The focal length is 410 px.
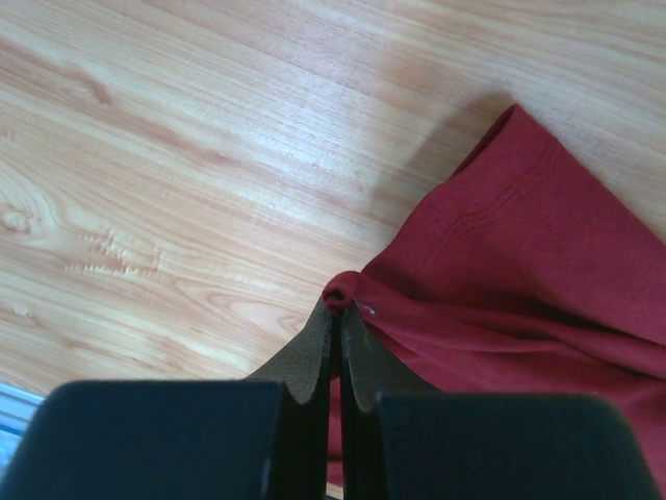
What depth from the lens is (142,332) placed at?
254 mm

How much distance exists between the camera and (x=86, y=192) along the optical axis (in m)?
0.203

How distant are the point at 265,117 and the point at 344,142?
0.034m

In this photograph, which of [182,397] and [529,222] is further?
[529,222]

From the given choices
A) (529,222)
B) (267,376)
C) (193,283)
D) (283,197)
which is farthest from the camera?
(193,283)

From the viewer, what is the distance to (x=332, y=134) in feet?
0.551

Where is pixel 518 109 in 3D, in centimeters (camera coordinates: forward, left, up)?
(14.8, -6.6, 5.3)

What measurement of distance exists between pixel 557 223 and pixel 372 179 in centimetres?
7.8

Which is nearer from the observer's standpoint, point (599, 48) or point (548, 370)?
point (599, 48)

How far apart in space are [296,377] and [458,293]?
126 millimetres

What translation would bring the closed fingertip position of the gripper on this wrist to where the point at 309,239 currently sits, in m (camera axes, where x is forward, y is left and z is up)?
(0.048, 0.014, 0.027)

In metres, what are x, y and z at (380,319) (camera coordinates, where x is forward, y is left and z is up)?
(0.172, -0.017, -0.028)

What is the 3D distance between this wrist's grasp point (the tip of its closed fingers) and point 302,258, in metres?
0.061

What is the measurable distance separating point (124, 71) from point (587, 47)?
17.7 centimetres

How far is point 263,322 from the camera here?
233mm

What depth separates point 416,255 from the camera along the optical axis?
178 mm

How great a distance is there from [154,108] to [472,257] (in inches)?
5.99

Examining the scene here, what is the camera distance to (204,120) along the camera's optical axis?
0.173 meters

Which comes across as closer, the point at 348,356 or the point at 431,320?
the point at 348,356

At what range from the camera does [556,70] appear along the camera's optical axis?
0.469 ft

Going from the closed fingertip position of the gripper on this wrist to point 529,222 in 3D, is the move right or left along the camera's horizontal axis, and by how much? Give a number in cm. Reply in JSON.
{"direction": "right", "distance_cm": 7.8}

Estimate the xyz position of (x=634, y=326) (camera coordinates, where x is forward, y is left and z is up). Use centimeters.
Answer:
(18.2, -13.4, -3.3)

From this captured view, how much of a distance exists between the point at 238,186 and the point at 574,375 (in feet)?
0.609

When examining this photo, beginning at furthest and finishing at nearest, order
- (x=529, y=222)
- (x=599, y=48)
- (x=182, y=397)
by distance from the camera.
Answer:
1. (x=529, y=222)
2. (x=599, y=48)
3. (x=182, y=397)

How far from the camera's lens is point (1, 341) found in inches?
11.11

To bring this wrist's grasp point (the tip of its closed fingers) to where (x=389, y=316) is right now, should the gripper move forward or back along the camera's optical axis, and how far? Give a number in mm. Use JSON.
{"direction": "forward", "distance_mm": 25}

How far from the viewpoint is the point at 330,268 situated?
20.5 centimetres
